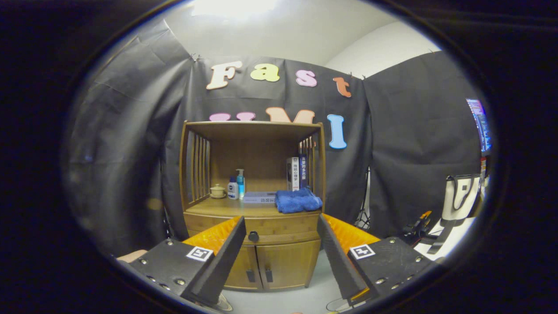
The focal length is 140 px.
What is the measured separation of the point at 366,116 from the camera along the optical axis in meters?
1.145

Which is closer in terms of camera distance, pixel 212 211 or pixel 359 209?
pixel 212 211

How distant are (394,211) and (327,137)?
0.956 m

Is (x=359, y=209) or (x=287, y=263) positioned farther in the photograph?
(x=359, y=209)

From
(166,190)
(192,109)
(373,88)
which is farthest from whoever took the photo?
(373,88)

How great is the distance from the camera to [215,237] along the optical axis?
0.287 feet

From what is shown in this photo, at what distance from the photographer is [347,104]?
43.43 inches

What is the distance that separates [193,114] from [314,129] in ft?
2.633

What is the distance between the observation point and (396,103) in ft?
2.712

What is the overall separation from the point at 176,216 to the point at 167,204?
0.120 meters

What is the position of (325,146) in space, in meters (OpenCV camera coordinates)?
(0.348, -0.091, 1.037)

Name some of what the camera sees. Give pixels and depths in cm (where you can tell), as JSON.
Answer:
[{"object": "round dark knob", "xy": [253, 236], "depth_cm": 43.8}, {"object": "flat grey box", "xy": [259, 198], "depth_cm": 66.8}, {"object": "bag", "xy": [460, 196]}, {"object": "wooden cabinet", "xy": [279, 263], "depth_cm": 45.6}, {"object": "small lidded cup", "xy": [218, 191], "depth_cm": 70.8}, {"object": "folded blue towel", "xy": [298, 200], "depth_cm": 51.4}]

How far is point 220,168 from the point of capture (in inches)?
31.87

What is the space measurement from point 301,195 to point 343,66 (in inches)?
75.13

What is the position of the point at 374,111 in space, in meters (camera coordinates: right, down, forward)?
(0.894, -0.501, 1.078)

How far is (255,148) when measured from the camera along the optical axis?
2.800ft

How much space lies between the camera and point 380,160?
1036mm

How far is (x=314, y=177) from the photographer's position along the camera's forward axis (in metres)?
0.635
